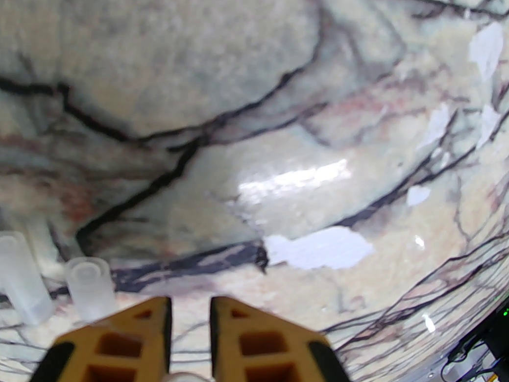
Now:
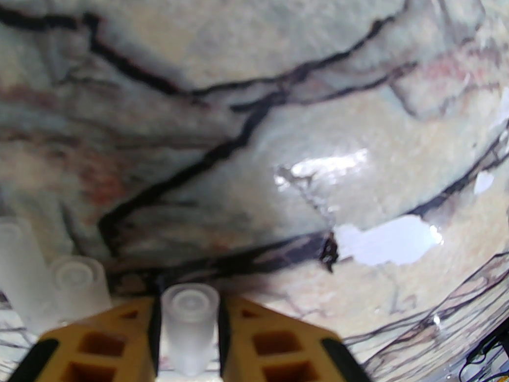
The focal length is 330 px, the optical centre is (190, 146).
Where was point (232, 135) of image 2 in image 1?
[170, 169]
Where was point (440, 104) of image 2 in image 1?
[355, 134]
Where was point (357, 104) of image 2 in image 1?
[271, 141]
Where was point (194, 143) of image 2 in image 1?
[142, 175]
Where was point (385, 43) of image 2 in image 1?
[294, 90]
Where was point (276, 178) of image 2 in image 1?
[208, 199]
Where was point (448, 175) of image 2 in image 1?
[373, 191]
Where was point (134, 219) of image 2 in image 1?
[102, 231]
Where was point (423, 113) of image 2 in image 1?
[336, 143]
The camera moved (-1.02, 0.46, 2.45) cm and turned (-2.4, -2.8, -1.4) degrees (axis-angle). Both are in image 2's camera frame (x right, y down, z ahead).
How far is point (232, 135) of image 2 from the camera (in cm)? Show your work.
Match in image 1: (170, 169)
Lens distortion: small
With the camera's turn undone = (170, 169) rotated by (2.4, 2.8, 1.4) degrees = (186, 155)
Parallax in x = 186 - 232 = -46 px
Pixels from centre = 186 - 190 = -4 px
Depth = (focal length * move right - pixels from centre * move ahead) / parallax = (330 * (-1.02) - (-4) * 2.45) / (-46) = (-336.6 - (-9.8)) / (-46) = -326.8 / (-46) = 7.1 cm
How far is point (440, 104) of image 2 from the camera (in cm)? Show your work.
Match in image 1: (355, 134)
Lens distortion: too large to triangulate
Depth: about 6.7 cm
